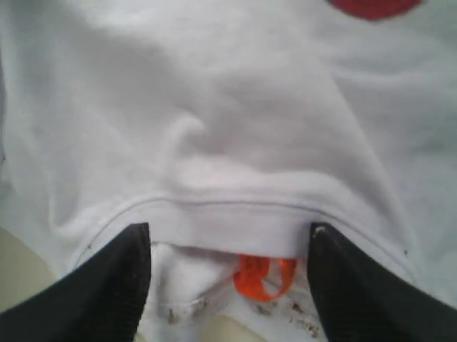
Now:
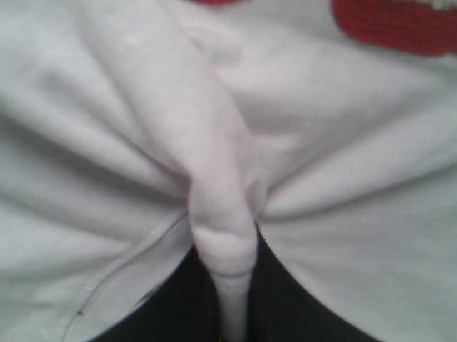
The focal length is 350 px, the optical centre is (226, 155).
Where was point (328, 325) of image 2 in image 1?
on the gripper
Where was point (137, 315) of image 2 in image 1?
on the gripper
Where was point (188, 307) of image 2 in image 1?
on the gripper
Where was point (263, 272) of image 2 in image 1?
on the gripper
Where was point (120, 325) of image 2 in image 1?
on the gripper
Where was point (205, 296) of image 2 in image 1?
on the gripper
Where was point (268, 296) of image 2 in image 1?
on the gripper
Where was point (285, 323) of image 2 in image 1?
on the gripper
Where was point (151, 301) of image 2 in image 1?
on the gripper
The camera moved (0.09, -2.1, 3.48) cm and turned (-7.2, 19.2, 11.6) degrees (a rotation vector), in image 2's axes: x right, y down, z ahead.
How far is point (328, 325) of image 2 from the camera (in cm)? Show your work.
In image 1: it moves with the camera, so can't triangulate
Depth ≈ 6.3 cm
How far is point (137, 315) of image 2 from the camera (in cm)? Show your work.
In image 1: it moves with the camera, so can't triangulate
Depth ≈ 6.6 cm
